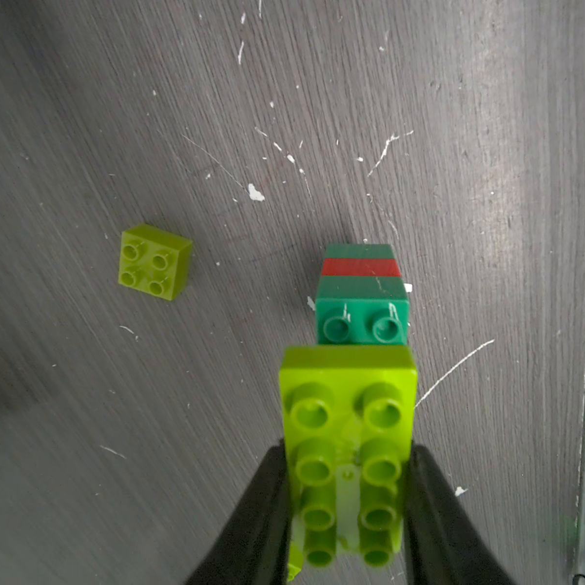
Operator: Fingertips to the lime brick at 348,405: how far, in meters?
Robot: approximately 0.036 meters
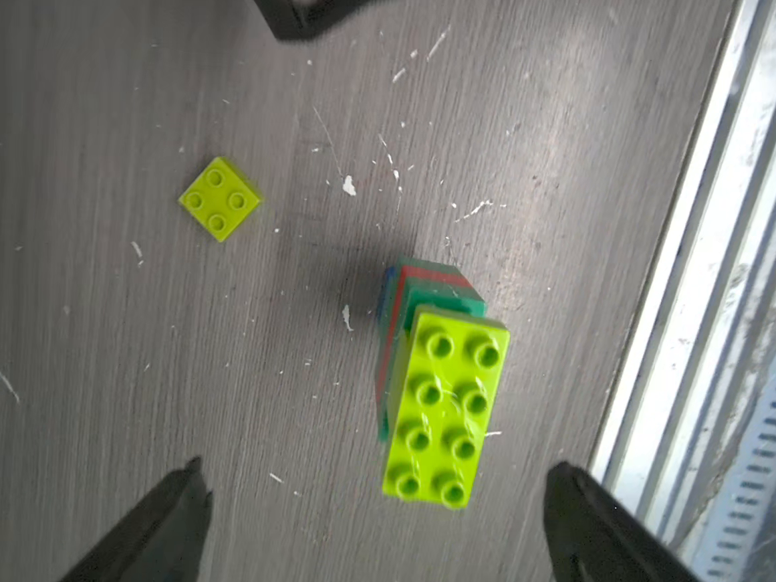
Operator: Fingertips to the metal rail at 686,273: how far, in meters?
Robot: approximately 0.267 meters
